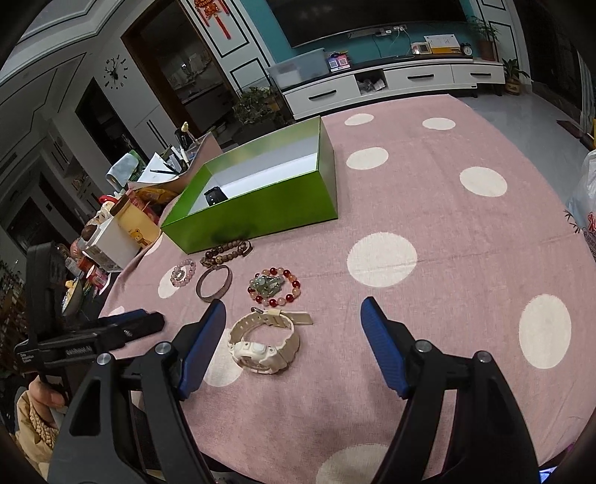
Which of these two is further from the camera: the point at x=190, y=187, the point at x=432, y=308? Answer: the point at x=190, y=187
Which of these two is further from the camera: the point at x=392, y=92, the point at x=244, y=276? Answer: the point at x=392, y=92
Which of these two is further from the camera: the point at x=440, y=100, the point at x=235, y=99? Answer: the point at x=235, y=99
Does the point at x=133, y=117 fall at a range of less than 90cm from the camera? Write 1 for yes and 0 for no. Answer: 0
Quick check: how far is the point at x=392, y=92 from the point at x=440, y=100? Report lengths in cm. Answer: about 139.7cm
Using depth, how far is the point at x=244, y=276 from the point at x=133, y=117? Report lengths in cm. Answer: about 327.8cm
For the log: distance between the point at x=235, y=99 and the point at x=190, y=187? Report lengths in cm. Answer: about 209.5cm
